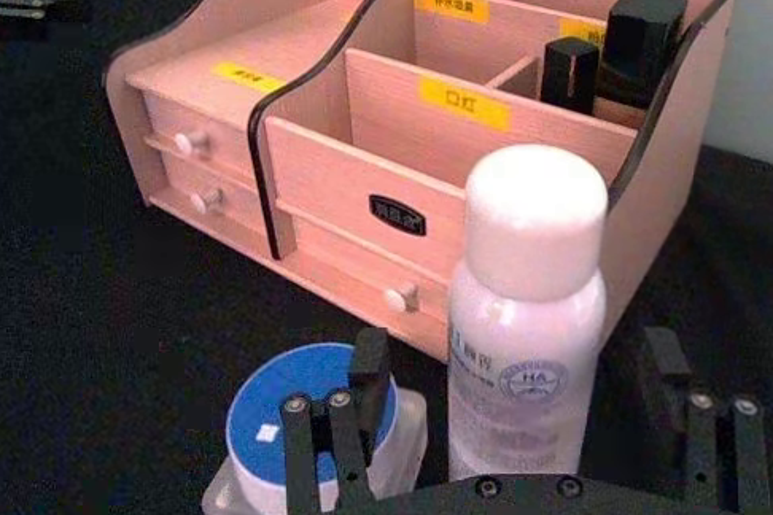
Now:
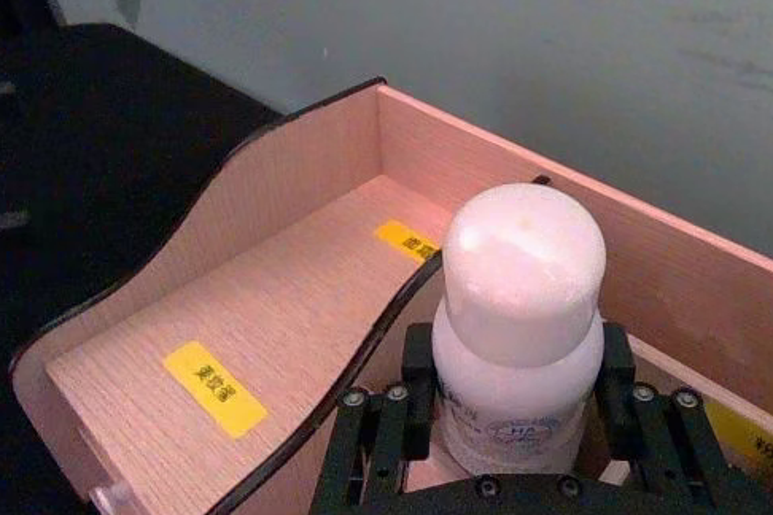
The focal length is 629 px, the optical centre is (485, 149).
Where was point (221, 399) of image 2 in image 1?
[254, 81]
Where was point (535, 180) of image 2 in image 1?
out of view
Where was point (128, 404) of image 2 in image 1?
[191, 86]
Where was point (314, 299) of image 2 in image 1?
[306, 45]
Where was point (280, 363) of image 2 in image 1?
[290, 67]
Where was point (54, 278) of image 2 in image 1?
[79, 108]
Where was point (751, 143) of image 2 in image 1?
out of view
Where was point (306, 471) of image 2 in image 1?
[320, 95]
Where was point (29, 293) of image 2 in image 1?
[61, 116]
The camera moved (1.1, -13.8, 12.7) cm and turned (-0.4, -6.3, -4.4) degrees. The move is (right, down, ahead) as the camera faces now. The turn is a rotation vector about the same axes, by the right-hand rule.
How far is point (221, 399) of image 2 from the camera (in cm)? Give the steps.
Match in image 1: (254, 81)
Lens distortion: small
Corrected for the turn = (254, 81) rotated by (0.4, 6.3, 4.4) degrees = (335, 64)
Disparity in y = 64 - 399 = -335 px
Pixels from centre = 64 - 149 = -85 px
Depth = (focal length · move down - pixels from centre · move ahead) / disparity = (629 · (-13.8) - (-85) · 12.7) / (-335) = (-8680.2 - (-1079.5)) / (-335) = -7600.7 / (-335) = 22.7 cm
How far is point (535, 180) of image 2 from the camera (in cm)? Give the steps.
Match in image 1: out of view, so can't triangulate
Estimated depth ≈ 26.4 cm
